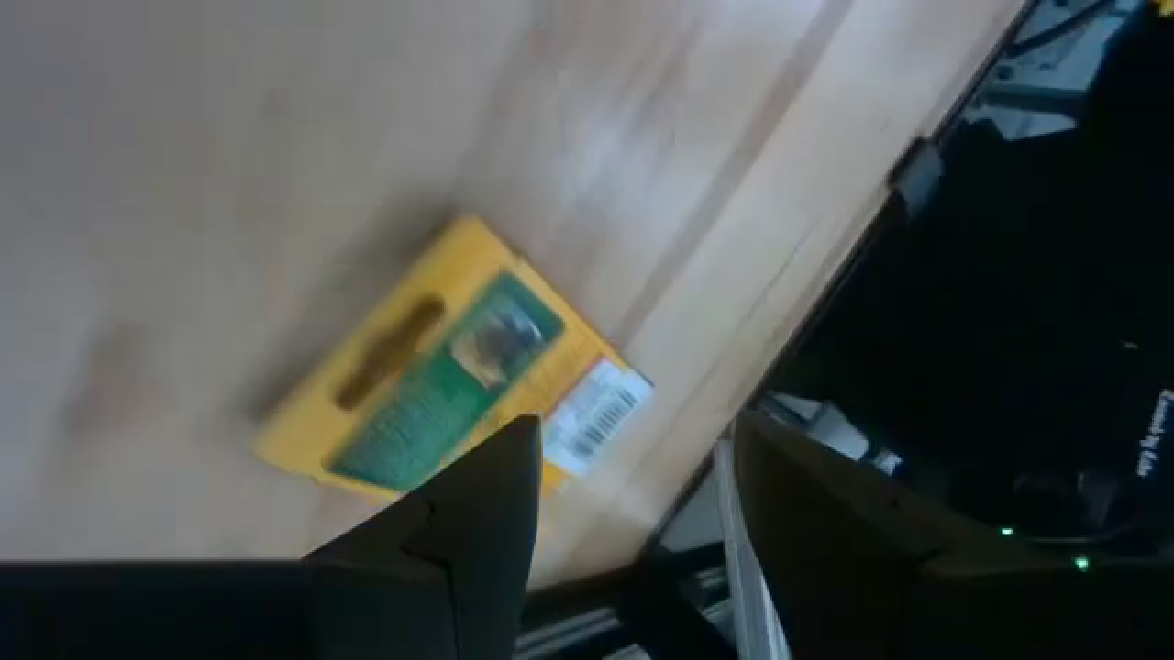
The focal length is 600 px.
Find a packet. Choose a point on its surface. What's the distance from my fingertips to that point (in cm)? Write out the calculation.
Where the fingertips would meet: pixel (645, 439), depth: about 11.0 cm
Packet: pixel (450, 384), depth: about 15.0 cm
Ahead = object depth - fingertip depth = 15.0 - 11.0 = 4.0 cm
Right of the fingertips: about -4.5 cm
Down from the fingertips: about -0.7 cm
Distance = sqrt(ahead^2 + right^2 + down^2) = sqrt(4.0^2 + (-4.5)^2 + (-0.7)^2) = 6.1 cm
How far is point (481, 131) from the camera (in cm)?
12.8
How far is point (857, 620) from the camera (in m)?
0.068
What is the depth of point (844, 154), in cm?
24.5
